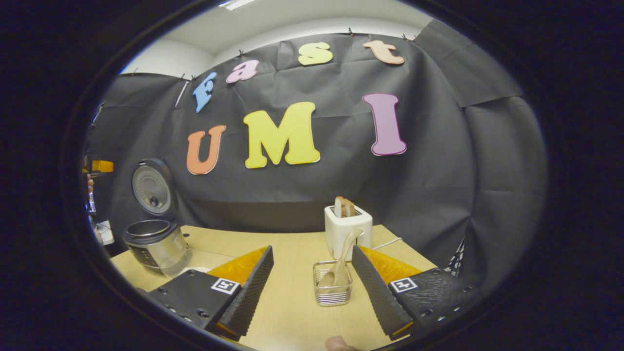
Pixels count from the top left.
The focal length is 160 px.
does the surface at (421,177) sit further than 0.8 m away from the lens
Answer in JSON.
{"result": false}
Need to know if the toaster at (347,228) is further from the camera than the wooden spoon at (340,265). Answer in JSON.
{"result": true}
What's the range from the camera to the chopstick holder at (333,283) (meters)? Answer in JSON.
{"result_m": 0.260}
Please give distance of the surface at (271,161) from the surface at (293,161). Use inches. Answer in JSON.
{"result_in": 4.1}
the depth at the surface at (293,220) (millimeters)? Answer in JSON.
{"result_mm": 709}
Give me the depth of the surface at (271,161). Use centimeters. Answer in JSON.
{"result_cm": 68.2}
